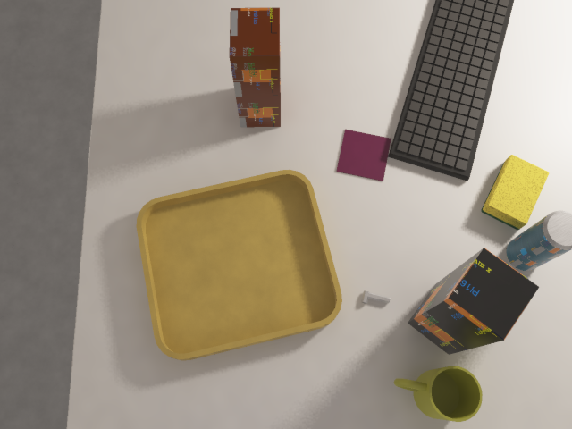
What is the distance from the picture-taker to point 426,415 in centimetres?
76.8

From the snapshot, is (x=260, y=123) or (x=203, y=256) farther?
(x=260, y=123)

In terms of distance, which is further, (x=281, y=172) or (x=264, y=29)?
(x=281, y=172)

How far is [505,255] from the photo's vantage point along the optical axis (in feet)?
2.775

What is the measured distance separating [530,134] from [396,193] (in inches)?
9.73

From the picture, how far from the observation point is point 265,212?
2.831ft

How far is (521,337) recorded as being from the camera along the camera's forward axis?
2.650ft

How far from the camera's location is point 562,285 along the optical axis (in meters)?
0.832

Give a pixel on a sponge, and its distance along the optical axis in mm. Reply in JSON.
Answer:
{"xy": [515, 192], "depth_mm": 846}

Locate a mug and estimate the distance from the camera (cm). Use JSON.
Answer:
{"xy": [447, 393], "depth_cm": 78.0}

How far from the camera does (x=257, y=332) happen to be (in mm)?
806

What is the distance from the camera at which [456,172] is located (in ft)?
2.864

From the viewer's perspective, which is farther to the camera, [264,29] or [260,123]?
[260,123]

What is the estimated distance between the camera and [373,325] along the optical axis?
812 mm

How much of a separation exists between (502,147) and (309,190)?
32.6 centimetres

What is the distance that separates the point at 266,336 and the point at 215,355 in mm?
82

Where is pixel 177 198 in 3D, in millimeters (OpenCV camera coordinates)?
(-165, -24, 849)

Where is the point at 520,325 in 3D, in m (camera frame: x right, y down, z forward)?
(0.342, 0.162, 0.813)

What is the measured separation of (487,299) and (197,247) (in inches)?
16.80
